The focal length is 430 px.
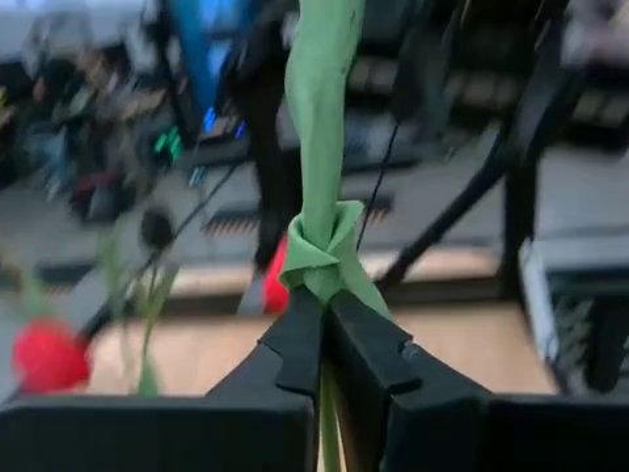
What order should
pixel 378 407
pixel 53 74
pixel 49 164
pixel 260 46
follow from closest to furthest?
pixel 378 407 → pixel 260 46 → pixel 53 74 → pixel 49 164

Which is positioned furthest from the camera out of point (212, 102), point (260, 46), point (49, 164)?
point (49, 164)

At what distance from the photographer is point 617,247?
90.39 inches

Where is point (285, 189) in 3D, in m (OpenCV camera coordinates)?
(-0.045, -0.069, 0.633)

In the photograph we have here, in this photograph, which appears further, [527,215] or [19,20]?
[19,20]

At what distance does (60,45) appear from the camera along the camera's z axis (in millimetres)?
4271

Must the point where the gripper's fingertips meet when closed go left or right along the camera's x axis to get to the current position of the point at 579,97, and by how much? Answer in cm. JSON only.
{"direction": "right", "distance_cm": 16.0}

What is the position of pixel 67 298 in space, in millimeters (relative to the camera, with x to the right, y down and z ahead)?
(-1685, 425, 2769)

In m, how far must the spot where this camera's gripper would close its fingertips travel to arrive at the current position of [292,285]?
0.011

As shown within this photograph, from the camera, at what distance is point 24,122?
4414 millimetres

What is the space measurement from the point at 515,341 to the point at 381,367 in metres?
0.603

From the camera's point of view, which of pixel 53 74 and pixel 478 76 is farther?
pixel 53 74

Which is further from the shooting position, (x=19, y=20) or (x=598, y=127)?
(x=19, y=20)

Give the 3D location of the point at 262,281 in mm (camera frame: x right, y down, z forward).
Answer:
(-101, 87, 810)

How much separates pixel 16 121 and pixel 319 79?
18.211 feet

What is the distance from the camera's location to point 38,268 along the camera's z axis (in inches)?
130.57

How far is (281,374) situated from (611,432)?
0.134ft

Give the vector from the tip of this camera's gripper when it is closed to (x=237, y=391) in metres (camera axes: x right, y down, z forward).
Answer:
(-0.014, 0.002, -0.051)

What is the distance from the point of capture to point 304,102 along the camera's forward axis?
0.111m

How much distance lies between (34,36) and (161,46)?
4228mm

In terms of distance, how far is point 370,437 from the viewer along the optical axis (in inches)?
2.85

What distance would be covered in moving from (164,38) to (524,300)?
1133 millimetres

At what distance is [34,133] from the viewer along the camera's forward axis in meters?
4.448

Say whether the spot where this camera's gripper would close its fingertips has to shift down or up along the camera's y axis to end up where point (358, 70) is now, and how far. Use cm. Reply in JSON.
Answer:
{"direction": "up", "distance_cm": 13.5}

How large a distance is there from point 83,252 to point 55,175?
1726mm

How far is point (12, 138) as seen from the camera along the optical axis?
453.4 centimetres

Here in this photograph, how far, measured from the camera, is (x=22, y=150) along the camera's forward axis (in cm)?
457.5
